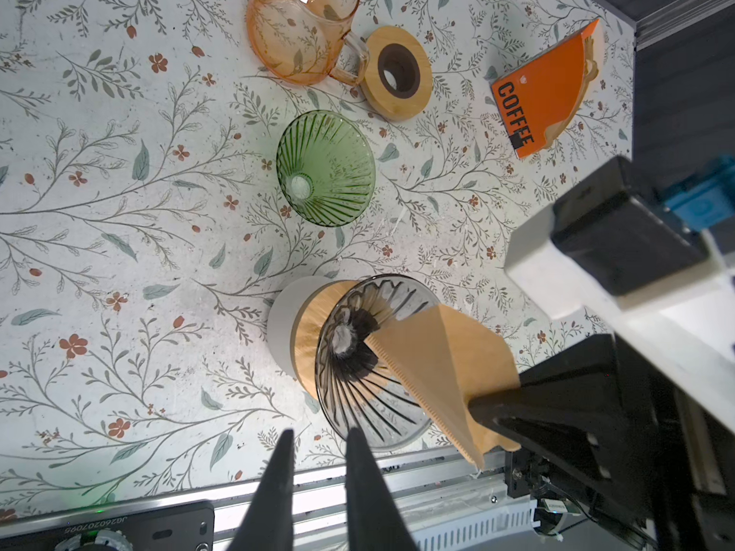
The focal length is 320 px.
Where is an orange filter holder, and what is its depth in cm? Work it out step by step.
Pixel: (541, 90)
Endpoints: (539, 55), (575, 114)
Span in the image = sqrt((575 - 539)^2 + (114 - 55)^2) = 69 px
Physical span ≈ 8.5 cm
Distance = focal length * physical span / span in the image = 320 * 8.5 / 69 = 39.4 cm
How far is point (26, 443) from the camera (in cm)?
26.1
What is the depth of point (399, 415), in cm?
23.6
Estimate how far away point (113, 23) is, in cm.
29.0
